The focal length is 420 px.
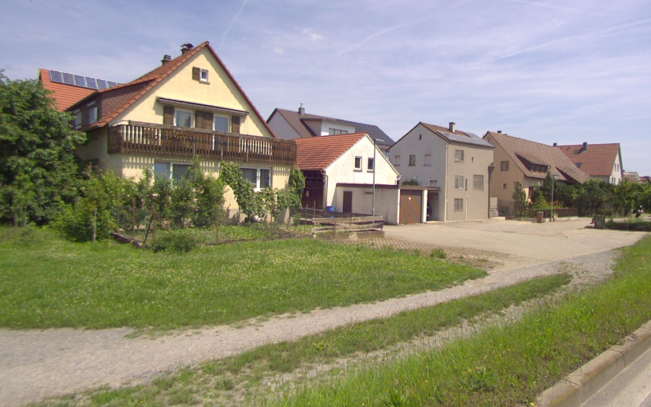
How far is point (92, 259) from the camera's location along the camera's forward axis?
10258 mm

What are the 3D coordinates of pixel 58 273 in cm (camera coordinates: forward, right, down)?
(852, -526, 132)

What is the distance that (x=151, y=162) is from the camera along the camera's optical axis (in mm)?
18995

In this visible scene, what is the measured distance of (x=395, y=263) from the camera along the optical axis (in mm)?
10297

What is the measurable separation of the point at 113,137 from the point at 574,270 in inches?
716

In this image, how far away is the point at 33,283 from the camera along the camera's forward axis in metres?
7.54

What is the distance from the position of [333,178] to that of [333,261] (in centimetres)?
2054

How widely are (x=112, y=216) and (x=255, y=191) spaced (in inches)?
290

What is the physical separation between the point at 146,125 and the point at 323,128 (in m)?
28.2

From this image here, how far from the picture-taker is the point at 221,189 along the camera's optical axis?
1972 cm

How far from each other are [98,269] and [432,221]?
2437 centimetres

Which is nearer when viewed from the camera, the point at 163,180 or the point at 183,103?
the point at 163,180

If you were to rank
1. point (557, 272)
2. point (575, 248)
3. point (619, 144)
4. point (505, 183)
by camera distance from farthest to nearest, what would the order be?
point (619, 144)
point (505, 183)
point (575, 248)
point (557, 272)

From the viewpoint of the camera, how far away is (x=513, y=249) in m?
14.9

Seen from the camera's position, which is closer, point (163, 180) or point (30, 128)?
point (163, 180)

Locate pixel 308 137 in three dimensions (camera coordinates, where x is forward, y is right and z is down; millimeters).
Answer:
(38352, -1485, -5889)

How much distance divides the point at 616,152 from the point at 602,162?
306cm

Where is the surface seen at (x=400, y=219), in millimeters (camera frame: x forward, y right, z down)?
(26995, 4911, 1014)

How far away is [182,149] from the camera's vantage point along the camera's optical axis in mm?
19540

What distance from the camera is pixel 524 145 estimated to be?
59.0 m

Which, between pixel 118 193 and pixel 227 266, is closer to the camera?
pixel 227 266

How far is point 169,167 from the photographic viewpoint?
19.7 m

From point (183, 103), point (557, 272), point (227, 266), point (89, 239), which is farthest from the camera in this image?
point (183, 103)
